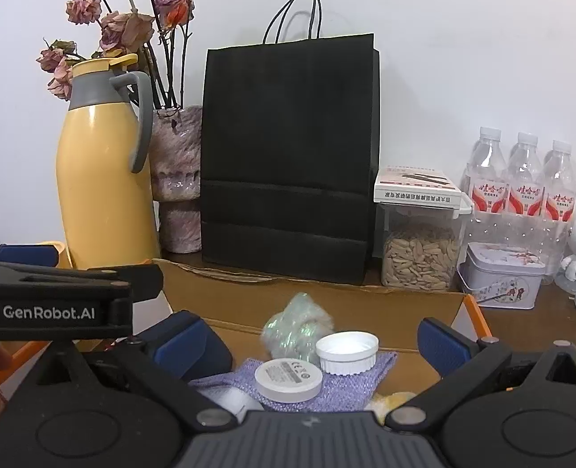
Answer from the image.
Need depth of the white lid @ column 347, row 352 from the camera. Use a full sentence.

The white lid @ column 347, row 352 is at a depth of 0.198 m.

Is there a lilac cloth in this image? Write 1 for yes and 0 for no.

1

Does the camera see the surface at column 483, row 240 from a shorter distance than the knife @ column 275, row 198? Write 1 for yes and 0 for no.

I don't see any knife in this image.

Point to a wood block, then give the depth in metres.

I'd need a view that shows the wood block, and this one doesn't.

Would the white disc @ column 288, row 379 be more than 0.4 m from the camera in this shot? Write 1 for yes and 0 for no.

0

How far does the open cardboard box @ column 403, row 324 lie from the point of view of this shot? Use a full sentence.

The camera's distance to the open cardboard box @ column 403, row 324 comes out to 0.288 m.

